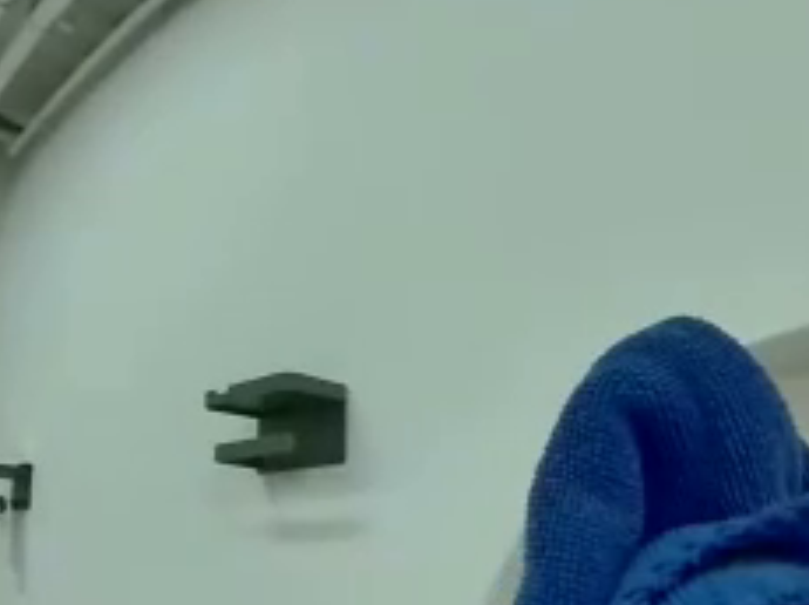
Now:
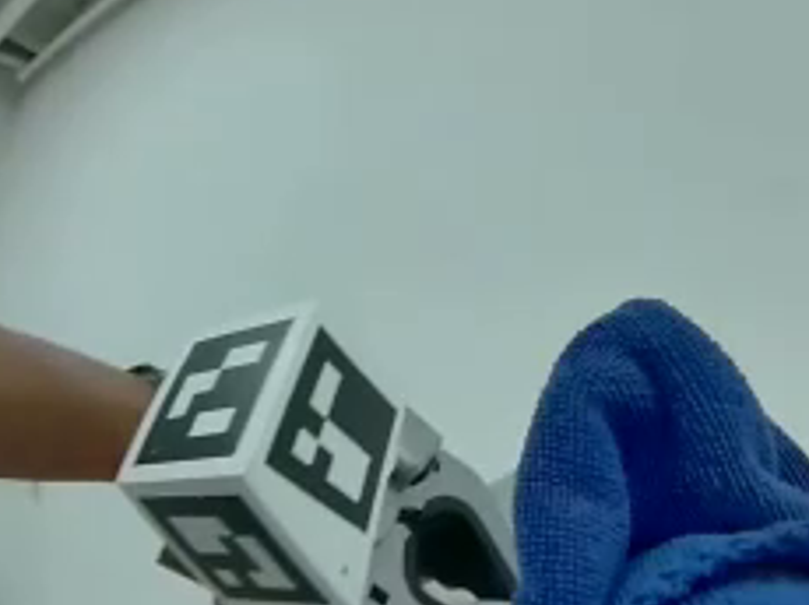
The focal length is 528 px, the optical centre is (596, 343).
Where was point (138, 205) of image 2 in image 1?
[124, 253]
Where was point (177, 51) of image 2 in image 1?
[164, 96]
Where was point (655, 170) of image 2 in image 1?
[724, 96]
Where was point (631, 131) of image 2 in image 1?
[685, 62]
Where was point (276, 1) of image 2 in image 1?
[264, 28]
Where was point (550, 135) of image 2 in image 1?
[588, 82]
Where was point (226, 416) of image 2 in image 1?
moved
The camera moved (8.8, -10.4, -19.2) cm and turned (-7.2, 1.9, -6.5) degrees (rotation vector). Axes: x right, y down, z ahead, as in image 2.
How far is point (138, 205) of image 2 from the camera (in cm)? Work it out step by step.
Same point in image 1: (124, 253)
Lens distortion: too large to triangulate
Depth by eye ≈ 114.9 cm
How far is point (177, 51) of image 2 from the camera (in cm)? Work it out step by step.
Same point in image 1: (164, 96)
Lens distortion: too large to triangulate
Depth by eye ≈ 126.3 cm
